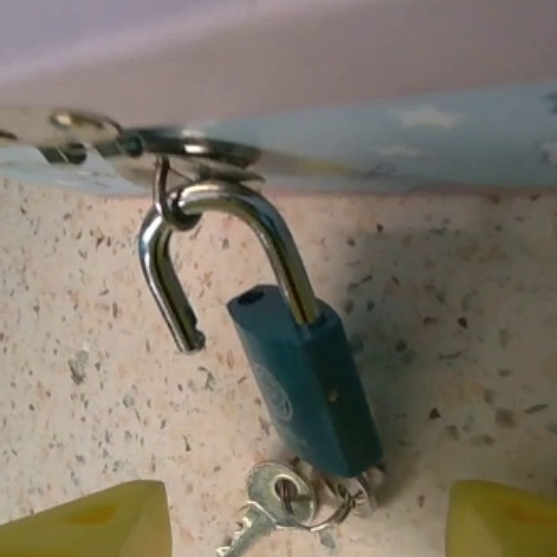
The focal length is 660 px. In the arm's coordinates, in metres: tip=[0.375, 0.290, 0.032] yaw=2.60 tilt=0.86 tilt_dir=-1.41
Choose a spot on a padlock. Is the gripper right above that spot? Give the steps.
Padlock: pixel (304, 383)
Where the gripper would land: (382, 492)
Gap right in the picture ~ 0.001 m
Gap up in the picture ~ 0.018 m
Picture right, in the arm's axes = (cos(yaw), sin(yaw)) = (cos(2.60), sin(2.60)) = (-0.857, 0.516)
Picture up, in the arm's axes = (-sin(yaw), cos(yaw)) = (-0.516, -0.857)
Move = gap right * picture right + gap up * picture up = 0.001 * (-0.857, 0.516) + 0.018 * (-0.516, -0.857) = (-0.010, -0.015) m
Goal = tip + move = (0.375, 0.290) + (-0.010, -0.015) = (0.365, 0.275) m
Length of the move = sqrt((-0.010)**2 + (-0.015)**2) = 0.018 m
Lined up (within 0.02 m)? 0.018 < 0.02, so yes
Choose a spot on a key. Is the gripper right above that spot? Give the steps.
Key: pixel (270, 512)
Where the gripper would land: (382, 492)
Gap right in the picture ~ -0.024 m
Gap up in the picture ~ -0.006 m
Picture right, in the arm's axes = (cos(yaw), sin(yaw)) = (cos(2.60), sin(2.60)) = (-0.857, 0.516)
Picture up, in the arm's axes = (-sin(yaw), cos(yaw)) = (-0.516, -0.857)
Move = gap right * picture right + gap up * picture up = -0.024 * (-0.857, 0.516) + (-0.006) * (-0.516, -0.857) = (0.024, -0.007) m
Goal = tip + move = (0.375, 0.290) + (0.024, -0.007) = (0.399, 0.283) m
Length of the move = sqrt(0.024**2 + (-0.007)**2) = 0.025 m
Lined up (within 0.02 m)? 0.025 >= 0.02, so no
